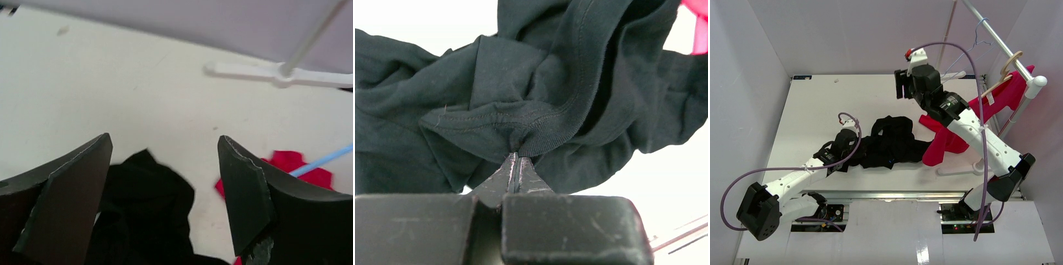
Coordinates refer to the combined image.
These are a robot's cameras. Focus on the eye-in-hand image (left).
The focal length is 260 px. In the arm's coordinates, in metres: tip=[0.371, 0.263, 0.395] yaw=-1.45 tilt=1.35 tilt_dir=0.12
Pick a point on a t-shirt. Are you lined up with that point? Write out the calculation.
T-shirt: at (142, 213)
Where the gripper would land, going straight down: (168, 208)
Gap right in the picture ≈ -0.047 m
Gap up in the picture ≈ -0.009 m
Picture right, in the arm's axes = (cos(yaw), sin(yaw)) = (cos(-1.45), sin(-1.45)) = (0.121, -0.993)
Picture up, in the arm's axes = (-sin(yaw), cos(yaw)) = (0.993, 0.121)
Move = gap right · picture right + gap up · picture up = -0.047 · (0.121, -0.993) + (-0.009) · (0.993, 0.121) = (-0.015, 0.046) m
Goal = tip + move = (0.371, 0.263) + (-0.015, 0.046) = (0.356, 0.309) m
Length of the move = √((-0.015)² + 0.046²) = 0.048 m
Lined up (within 0.02 m)? 0.048 ≥ 0.02, so no
